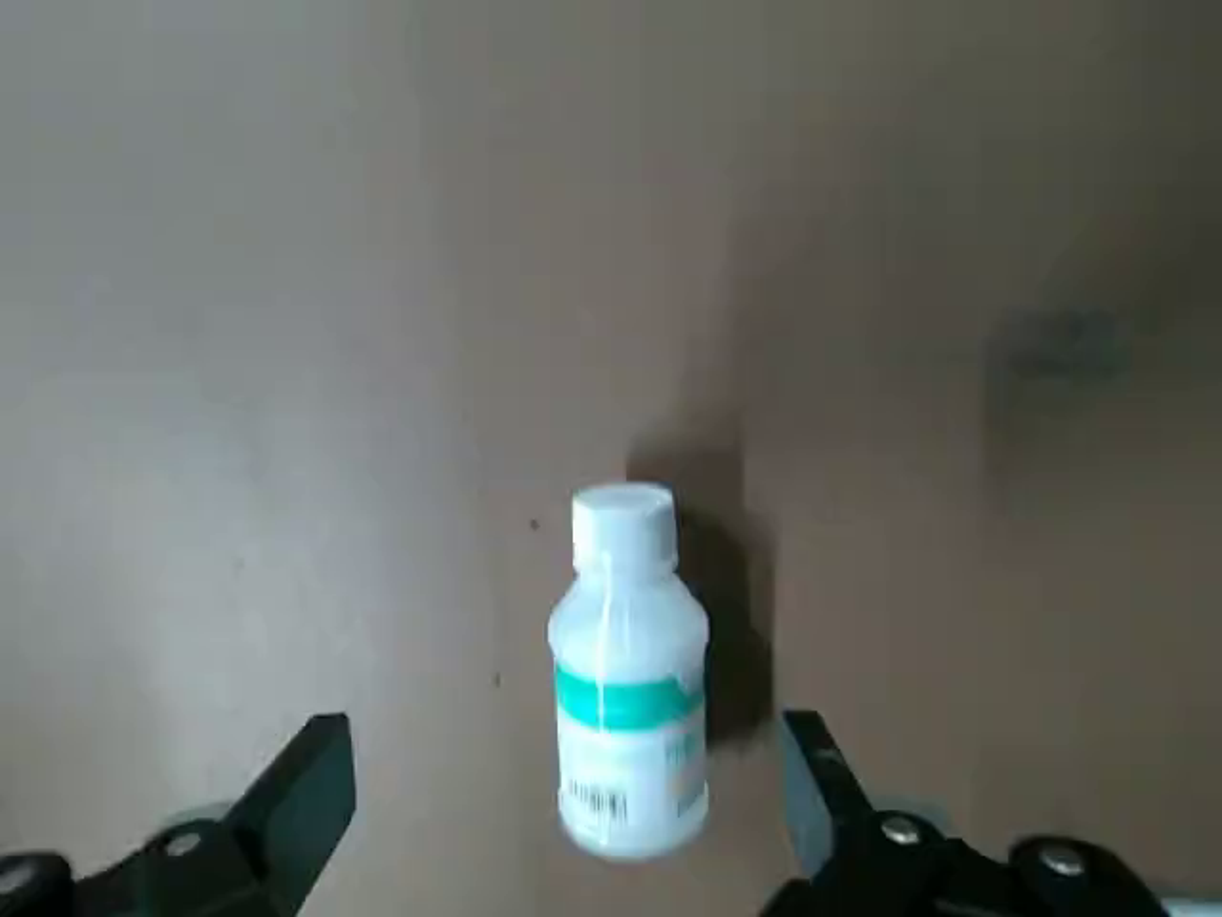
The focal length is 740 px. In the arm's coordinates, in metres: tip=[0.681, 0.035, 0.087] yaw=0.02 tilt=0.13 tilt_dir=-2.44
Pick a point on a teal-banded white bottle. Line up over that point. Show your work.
Teal-banded white bottle: pixel (625, 629)
Where the gripper would land: (597, 636)
Offset right in the picture ≈ 0.007 m
Offset up in the picture ≈ 0.002 m
Picture right, in the arm's axes = (cos(yaw), sin(yaw)) = (cos(0.02), sin(0.02)) = (1.000, 0.020)
Picture up, in the arm's axes = (-sin(yaw), cos(yaw)) = (-0.020, 1.000)
Move = offset right * picture right + offset up * picture up = 0.007 * (1.000, 0.020) + 0.002 * (-0.020, 1.000) = (0.007, 0.002) m
Goal = tip + move = (0.681, 0.035) + (0.007, 0.002) = (0.688, 0.037) m
Length of the move = sqrt(0.007^2 + 0.002^2) = 0.007 m
Lined up before the move (within 0.02 m)? 0.007 < 0.02, so yes
